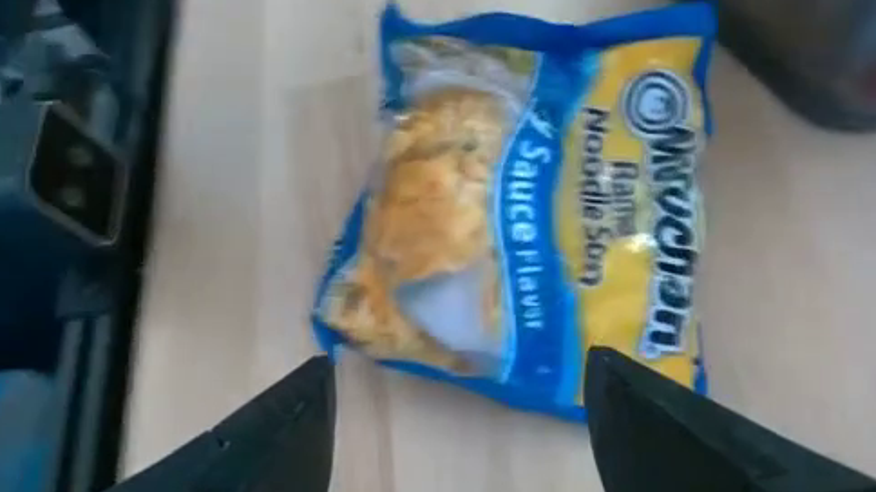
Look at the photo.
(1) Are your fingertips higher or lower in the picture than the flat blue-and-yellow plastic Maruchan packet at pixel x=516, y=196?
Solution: In the picture, the fingertips appear lower than the flat blue-and-yellow plastic Maruchan packet at pixel x=516, y=196.
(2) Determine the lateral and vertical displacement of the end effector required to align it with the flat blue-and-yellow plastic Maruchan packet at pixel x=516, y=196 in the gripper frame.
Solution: Move the gripper 2.0 centimetres to the right and 2.4 centimetres up.
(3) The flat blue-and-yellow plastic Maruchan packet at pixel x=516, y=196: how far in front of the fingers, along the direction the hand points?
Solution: Approx. 5.7 centimetres.
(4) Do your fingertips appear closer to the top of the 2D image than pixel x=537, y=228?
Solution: No.
